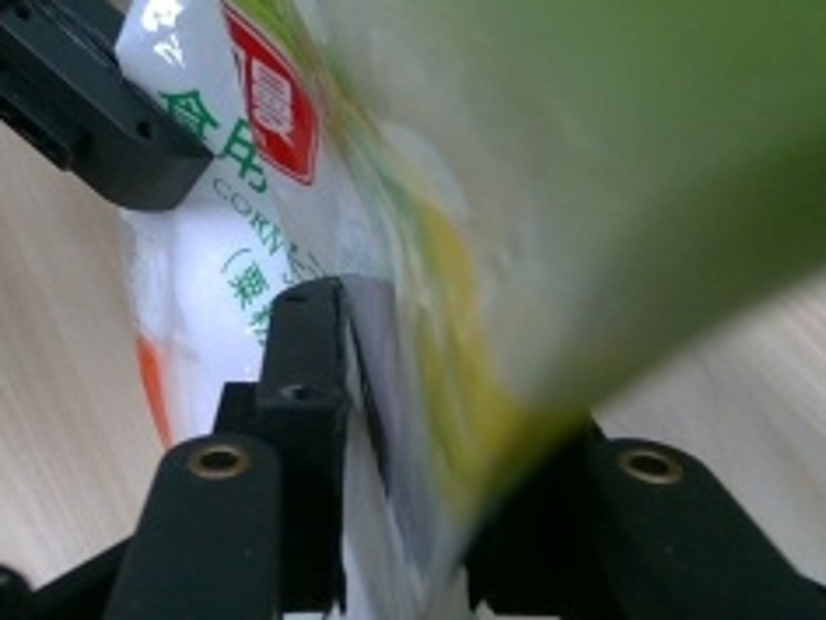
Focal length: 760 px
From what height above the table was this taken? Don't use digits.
eight inches
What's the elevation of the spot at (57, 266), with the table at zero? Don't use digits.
zero inches
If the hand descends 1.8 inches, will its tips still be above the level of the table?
yes
